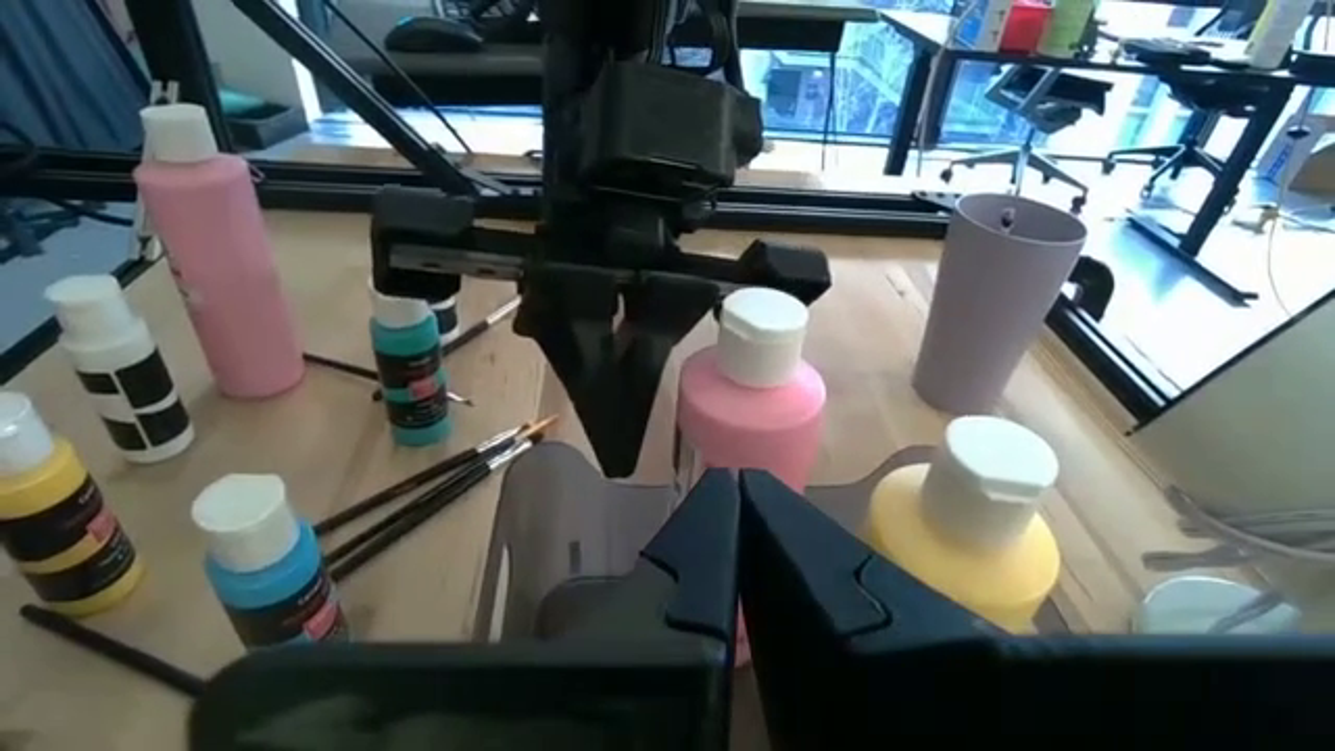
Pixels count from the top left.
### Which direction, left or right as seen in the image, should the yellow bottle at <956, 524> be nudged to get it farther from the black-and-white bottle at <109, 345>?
right

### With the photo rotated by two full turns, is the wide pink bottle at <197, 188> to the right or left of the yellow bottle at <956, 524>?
left

